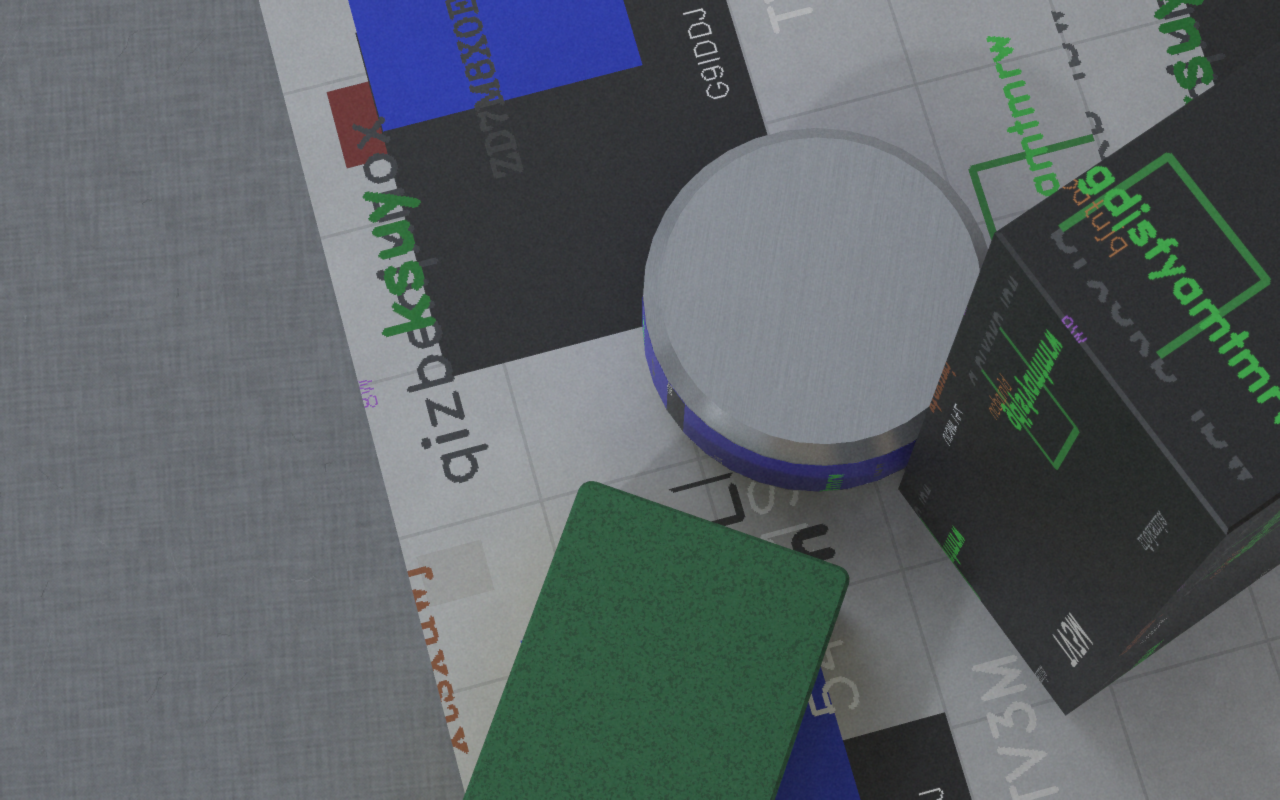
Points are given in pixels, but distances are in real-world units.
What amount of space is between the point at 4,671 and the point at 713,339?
0.190 m

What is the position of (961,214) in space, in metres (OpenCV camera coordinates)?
(0.078, -0.045, 0.694)

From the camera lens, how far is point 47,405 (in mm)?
717

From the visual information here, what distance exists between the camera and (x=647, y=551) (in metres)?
0.668

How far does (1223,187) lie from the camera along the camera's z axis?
52.5 centimetres

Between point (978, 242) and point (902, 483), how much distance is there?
0.202 feet

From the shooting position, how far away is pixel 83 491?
0.711 metres

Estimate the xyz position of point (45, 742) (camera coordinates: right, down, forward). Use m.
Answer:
(-0.143, 0.083, 0.695)

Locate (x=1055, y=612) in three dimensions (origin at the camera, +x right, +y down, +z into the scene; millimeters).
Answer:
(93, 48, 645)

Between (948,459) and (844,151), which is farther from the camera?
(844,151)

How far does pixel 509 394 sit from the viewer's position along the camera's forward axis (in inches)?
28.24

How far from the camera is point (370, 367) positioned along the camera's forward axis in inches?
28.31

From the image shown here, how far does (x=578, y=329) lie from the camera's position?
72.2cm

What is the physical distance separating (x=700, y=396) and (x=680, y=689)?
71mm

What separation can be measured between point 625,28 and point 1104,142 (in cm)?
12.6

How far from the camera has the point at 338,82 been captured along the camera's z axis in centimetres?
74.0

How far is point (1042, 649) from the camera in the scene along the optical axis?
67.6 centimetres

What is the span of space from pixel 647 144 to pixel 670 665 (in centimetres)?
14.7

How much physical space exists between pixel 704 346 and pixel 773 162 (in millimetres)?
50

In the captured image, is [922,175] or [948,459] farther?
[922,175]
